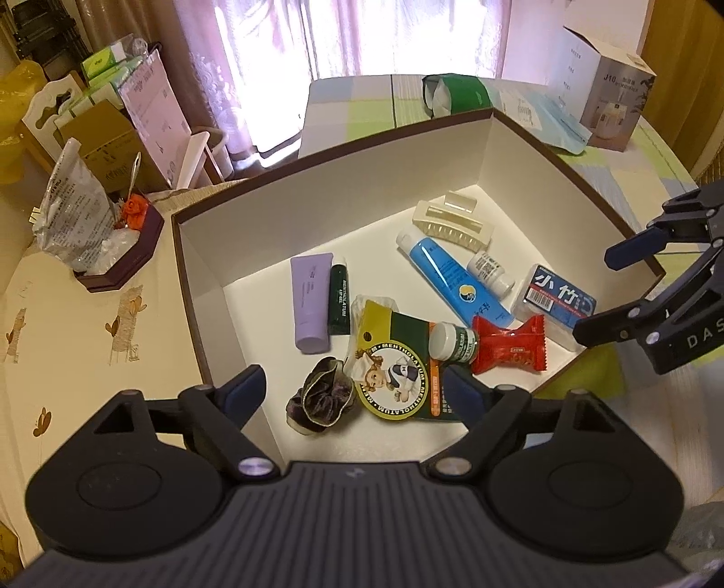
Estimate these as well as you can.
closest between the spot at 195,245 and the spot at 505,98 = spot at 195,245
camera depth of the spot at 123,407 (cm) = 7.7
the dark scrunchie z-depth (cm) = 23.4
